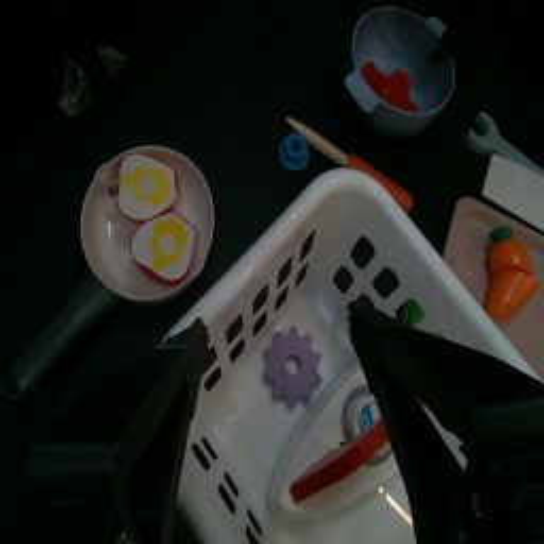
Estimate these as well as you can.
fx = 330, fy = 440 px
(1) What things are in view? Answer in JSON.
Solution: ["white basket", "purple gear", "toy pan", "two toy apple halves or similar pieces with yellow centers", "blue-grey bowl", "red object in the bowl", "small blue object", "stick with an orange-red end", "grey wrench", "pink tray or plate", "orange toy vegetable", "red object in the basket", "gripper fingers"]
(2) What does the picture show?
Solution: A robot gripper is over a white plastic basket holding a few toys, with a toy pan, a bowl and other playthings around it on a dark surface.
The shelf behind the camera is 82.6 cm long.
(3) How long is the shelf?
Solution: The shelf is 82.6 cm long.
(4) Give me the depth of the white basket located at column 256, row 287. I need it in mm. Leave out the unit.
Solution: 218
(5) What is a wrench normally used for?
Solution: A wrench is used to tighten or loosen nuts and bolts.
